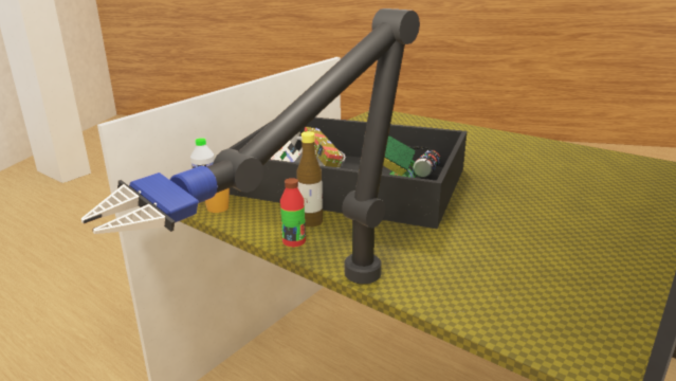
The distance between the lens and the bottle located at 292,214 is 120 cm.
Along the optical axis, the spot at 405,137 is offset behind the spot at 135,184 by 93 cm.
By my estimate, the can located at 426,165 is 148 cm from the camera.
In this image, the depth of the box located at 325,149 is roughly 151 cm.
The spot at 226,191 lies at roughly 138 cm from the camera.
In this image, the depth of the spot at 295,215 is roughly 120 cm.
The spot at 333,302 sits 254 cm from the camera.
Checking the spot at 541,216 against the spot at 415,133, the farther from the camera turns out to be the spot at 415,133.
